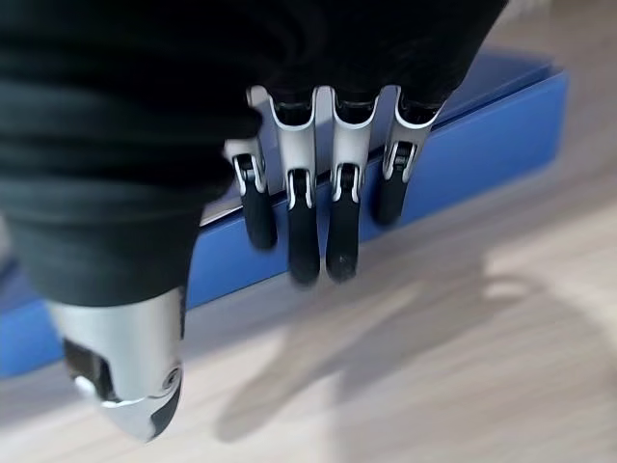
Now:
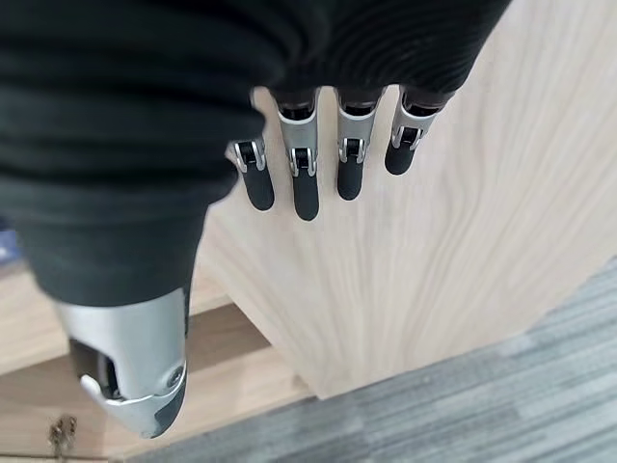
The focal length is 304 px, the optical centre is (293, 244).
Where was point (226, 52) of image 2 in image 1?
on the gripper
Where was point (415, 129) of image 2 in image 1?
on the gripper
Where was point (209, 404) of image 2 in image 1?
out of view
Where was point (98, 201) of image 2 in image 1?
on the gripper
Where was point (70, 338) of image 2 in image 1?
on the gripper
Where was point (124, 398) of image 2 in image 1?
on the gripper
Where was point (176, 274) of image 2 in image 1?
on the gripper
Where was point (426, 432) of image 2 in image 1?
out of view
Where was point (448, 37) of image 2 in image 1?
on the gripper
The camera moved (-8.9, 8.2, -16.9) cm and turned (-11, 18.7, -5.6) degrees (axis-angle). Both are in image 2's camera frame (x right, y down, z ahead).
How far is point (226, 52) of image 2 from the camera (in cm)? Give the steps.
Same point in image 1: it moves with the camera, so can't triangulate
Depth by eye ≈ 4.9 cm
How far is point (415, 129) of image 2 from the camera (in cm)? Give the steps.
Same point in image 1: it moves with the camera, so can't triangulate
Depth by eye ≈ 12.0 cm
